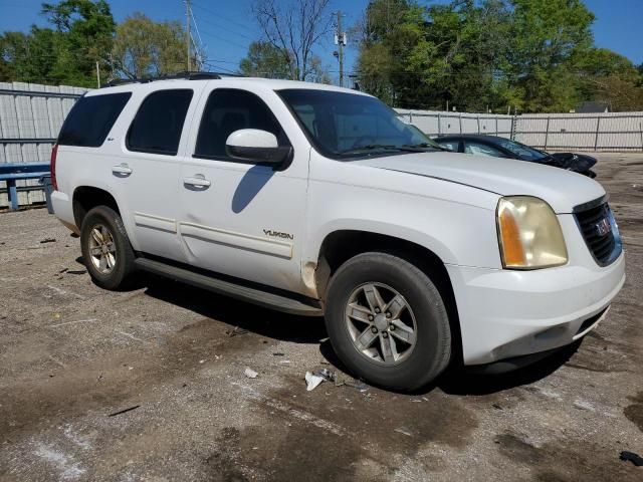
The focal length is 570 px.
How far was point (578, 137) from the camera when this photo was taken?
3966 centimetres

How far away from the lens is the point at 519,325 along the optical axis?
2969 mm

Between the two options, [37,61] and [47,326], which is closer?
[47,326]

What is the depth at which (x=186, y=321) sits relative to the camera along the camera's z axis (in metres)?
4.84

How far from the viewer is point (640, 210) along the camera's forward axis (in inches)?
444

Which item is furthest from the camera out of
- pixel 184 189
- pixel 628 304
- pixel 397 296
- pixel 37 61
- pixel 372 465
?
pixel 37 61

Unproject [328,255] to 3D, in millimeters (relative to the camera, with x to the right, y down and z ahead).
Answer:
(43, 96, 3746)

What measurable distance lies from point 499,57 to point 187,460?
191ft

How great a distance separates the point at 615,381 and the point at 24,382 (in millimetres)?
3867

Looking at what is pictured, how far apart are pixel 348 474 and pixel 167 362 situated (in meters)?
1.81

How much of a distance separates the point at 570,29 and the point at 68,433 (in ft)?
222

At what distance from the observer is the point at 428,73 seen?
174ft

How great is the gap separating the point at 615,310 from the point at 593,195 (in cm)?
211

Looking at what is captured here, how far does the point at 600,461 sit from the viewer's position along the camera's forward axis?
282 centimetres

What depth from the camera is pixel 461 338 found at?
3211 millimetres

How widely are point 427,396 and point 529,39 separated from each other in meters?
60.2

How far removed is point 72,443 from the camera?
118 inches

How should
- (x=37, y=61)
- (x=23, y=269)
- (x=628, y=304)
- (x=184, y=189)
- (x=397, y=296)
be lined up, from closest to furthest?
(x=397, y=296) → (x=184, y=189) → (x=628, y=304) → (x=23, y=269) → (x=37, y=61)

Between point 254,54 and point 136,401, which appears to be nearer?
point 136,401

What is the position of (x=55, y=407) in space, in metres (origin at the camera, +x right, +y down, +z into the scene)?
(-1.59, 0.99, 3.39)

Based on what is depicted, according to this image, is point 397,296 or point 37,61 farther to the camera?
point 37,61

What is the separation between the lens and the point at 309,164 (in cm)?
370

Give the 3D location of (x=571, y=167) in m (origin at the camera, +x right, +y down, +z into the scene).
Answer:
(4.91, -1.45, 11.16)
